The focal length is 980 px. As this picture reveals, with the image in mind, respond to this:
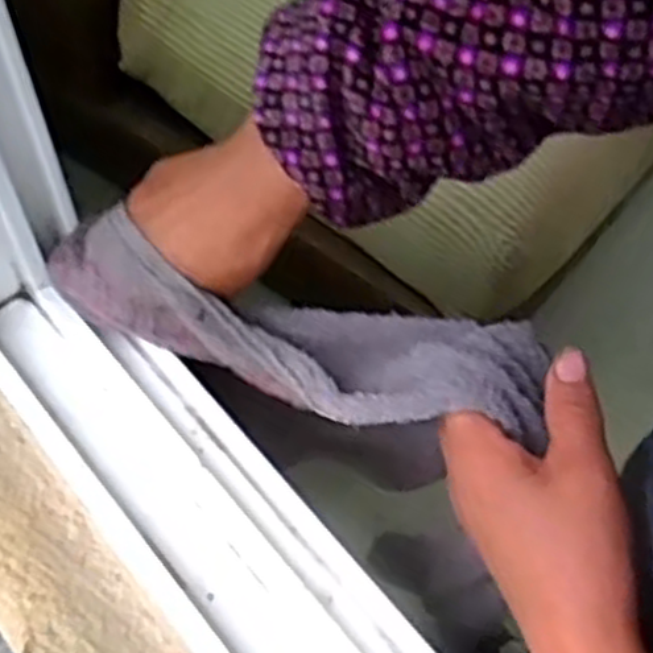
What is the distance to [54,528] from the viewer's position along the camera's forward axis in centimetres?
47.4

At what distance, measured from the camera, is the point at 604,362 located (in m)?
1.659

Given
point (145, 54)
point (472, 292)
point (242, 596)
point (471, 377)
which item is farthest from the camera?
point (145, 54)

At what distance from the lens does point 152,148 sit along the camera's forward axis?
1.512 meters

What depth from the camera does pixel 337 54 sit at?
0.354 meters

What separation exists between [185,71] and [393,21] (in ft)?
3.437

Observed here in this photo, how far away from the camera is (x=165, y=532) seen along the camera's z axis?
44.6 centimetres

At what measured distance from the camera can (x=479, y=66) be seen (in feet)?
1.065

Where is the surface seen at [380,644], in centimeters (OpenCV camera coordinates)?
(2.3, 13.8, 41.8)

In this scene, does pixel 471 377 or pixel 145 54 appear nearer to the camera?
pixel 471 377

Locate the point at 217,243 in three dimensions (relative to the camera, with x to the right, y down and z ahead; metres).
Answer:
(-0.048, -0.036, 0.426)

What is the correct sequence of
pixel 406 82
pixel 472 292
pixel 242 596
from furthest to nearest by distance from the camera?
pixel 472 292 → pixel 242 596 → pixel 406 82

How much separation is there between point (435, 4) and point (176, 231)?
0.159m

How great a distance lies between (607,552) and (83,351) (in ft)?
0.901

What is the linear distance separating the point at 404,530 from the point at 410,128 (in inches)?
14.36

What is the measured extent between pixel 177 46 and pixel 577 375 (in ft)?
3.436

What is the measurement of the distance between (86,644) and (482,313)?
878 mm

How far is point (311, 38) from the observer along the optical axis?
35.8 centimetres

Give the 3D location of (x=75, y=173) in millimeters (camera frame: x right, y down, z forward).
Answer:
(-438, -266, 1709)

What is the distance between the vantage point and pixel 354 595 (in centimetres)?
42.6

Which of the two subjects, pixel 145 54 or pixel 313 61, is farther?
pixel 145 54

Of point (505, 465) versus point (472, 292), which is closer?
point (505, 465)

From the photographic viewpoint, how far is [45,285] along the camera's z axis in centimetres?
50.0
